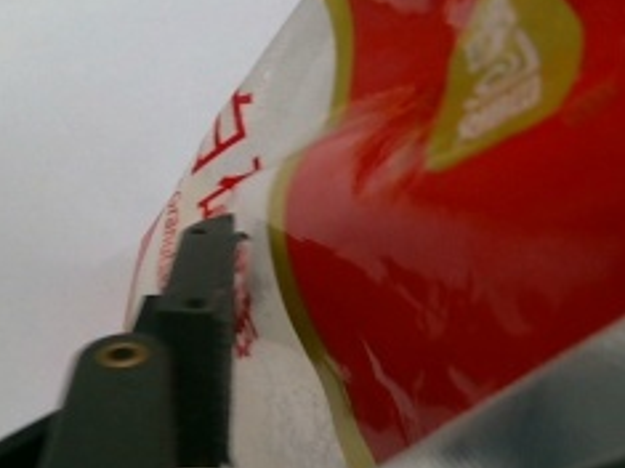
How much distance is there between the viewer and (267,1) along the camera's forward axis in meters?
0.360

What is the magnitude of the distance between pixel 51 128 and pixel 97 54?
5.6 centimetres

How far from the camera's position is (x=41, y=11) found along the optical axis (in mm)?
277

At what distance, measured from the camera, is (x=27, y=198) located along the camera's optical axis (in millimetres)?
218

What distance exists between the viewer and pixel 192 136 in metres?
0.273

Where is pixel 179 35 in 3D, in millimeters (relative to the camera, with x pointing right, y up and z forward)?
(-72, 107, 309)

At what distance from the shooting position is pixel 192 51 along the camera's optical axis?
30.6 cm

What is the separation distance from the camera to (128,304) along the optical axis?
21.2 cm

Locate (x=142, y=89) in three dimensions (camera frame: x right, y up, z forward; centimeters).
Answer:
(-8.3, 7.0, 27.7)

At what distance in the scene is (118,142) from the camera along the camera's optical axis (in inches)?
9.96

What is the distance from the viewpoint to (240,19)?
1.111 feet

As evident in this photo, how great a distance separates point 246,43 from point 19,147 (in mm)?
148
